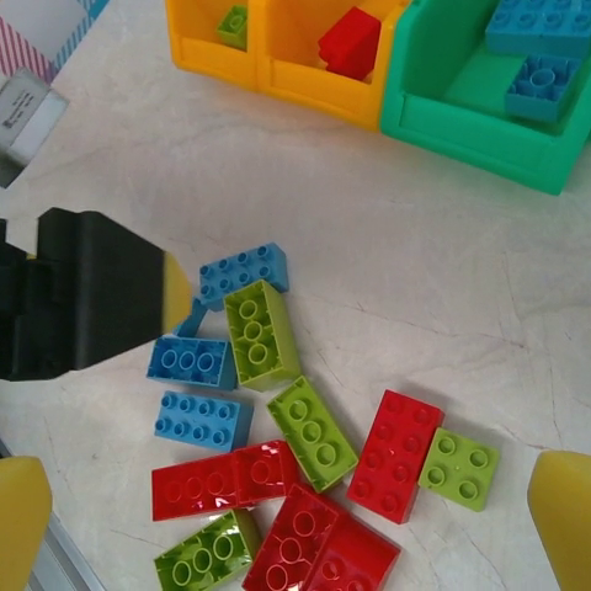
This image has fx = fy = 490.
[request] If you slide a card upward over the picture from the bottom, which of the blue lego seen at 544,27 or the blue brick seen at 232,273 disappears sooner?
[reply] The blue brick
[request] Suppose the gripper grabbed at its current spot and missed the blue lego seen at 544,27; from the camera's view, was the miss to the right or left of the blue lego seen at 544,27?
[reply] Left
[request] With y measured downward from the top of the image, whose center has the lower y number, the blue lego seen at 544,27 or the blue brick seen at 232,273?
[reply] The blue lego
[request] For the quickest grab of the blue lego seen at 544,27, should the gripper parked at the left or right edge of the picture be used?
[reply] Right
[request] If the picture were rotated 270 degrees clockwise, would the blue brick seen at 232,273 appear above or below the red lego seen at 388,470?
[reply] Below
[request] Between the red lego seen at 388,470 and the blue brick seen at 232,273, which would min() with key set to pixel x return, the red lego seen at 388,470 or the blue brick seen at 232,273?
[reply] The blue brick
